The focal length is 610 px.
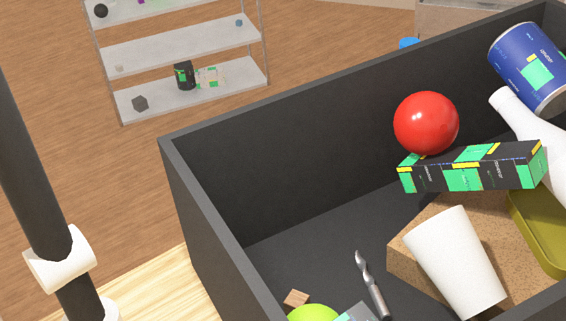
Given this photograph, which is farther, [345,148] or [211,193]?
[345,148]

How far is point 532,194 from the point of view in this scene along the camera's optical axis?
0.795m

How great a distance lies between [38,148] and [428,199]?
2150 millimetres

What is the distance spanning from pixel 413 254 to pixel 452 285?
5.6 centimetres

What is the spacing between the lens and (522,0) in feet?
7.372

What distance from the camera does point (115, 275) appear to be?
2.020m

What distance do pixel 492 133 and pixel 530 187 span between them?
30.9cm

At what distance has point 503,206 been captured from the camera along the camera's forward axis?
80.1cm

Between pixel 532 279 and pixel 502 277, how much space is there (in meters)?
0.033

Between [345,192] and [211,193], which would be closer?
[211,193]

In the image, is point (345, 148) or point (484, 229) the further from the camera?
point (345, 148)

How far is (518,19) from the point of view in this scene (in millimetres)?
872

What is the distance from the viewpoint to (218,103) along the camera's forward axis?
277.3cm

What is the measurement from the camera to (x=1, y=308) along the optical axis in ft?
6.424

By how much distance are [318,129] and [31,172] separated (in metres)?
0.364

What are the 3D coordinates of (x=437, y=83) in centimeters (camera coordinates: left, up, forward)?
(-21.8, 10.8, 86.3)

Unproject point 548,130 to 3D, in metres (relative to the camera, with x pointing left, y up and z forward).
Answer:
(-0.317, 0.035, 0.730)

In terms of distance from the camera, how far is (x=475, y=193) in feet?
2.706

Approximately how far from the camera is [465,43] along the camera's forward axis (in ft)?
2.775

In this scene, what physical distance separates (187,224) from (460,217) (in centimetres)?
31.7

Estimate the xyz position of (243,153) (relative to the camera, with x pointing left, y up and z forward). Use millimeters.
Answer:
(49, 9, 765)
